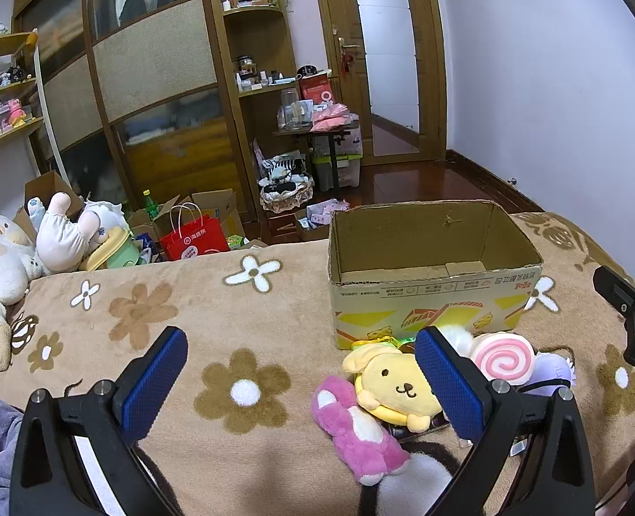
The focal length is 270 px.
**Estimate depth: the surface at [117, 258]. Use mm.**
680 mm, roughly.

**How far is the surface at [117, 258] to the surface at [513, 112]? Use mm.**
The distance is about 2043 mm.

**Check which of the surface at [371, 402] and the surface at [243, 355] is farther from the camera.**
The surface at [243, 355] is further.

**What's the distance to the surface at [334, 120] from the camera position? Use mm.**
It's roughly 1024 mm from the lens.

**how about the surface at [316, 96], is it farther than 3000 mm from the camera
True or false?**
false

**Estimate depth: the surface at [513, 112]. Use mm.**
Depth: 1114 mm.

